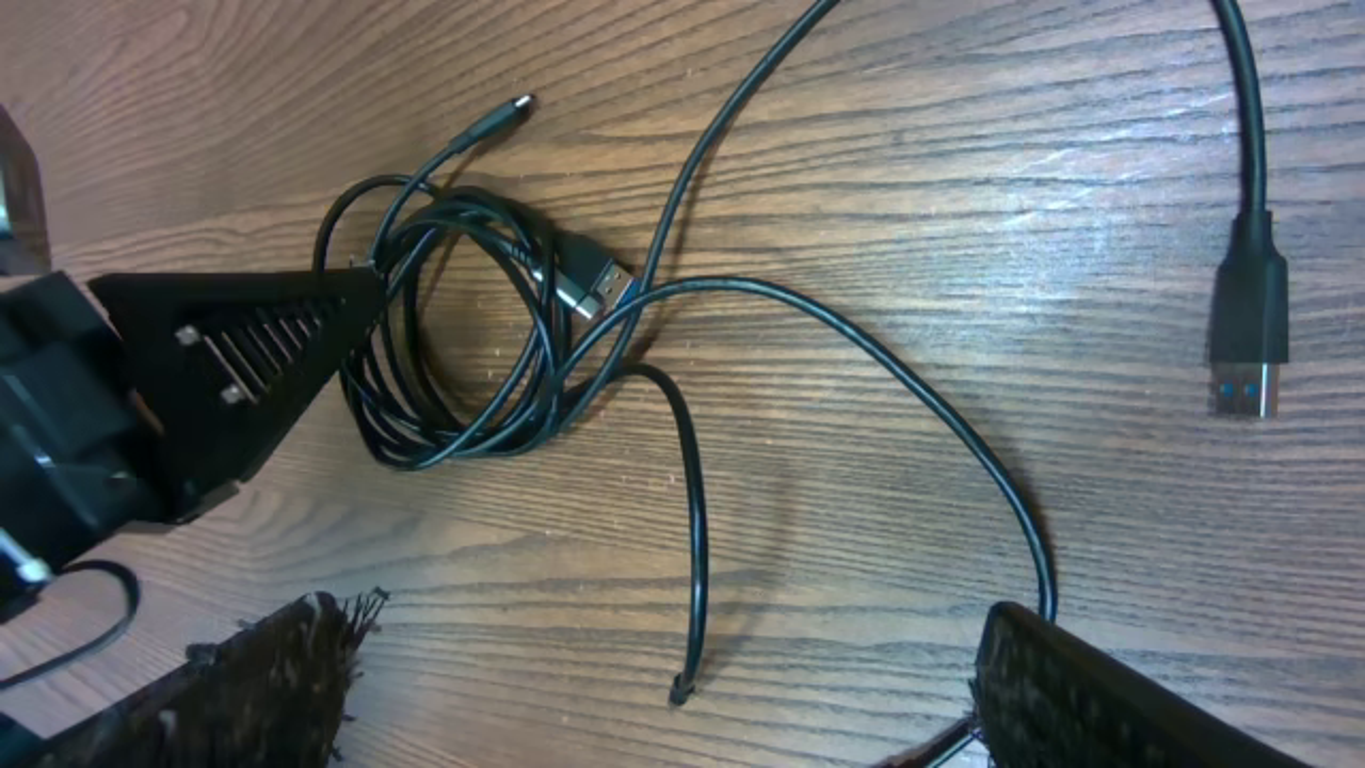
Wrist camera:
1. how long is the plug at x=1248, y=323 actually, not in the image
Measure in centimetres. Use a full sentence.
The length of the plug at x=1248, y=323 is about 5.0 cm.
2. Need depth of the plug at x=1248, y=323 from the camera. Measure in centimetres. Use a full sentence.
The plug at x=1248, y=323 has a depth from the camera of 16.9 cm.
